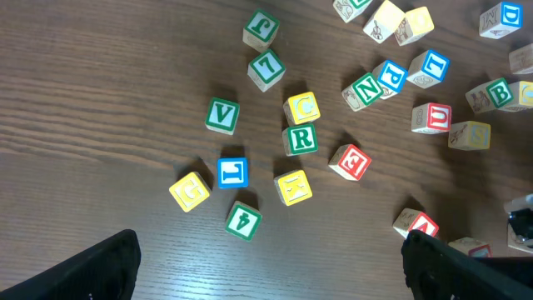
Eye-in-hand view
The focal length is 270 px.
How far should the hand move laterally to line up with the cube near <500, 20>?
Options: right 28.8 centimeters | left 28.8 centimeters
right 28.8 centimeters
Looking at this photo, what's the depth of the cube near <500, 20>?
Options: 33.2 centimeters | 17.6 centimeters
33.2 centimeters
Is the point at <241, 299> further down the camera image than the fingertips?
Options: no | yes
yes
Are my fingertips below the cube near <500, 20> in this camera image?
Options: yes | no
yes
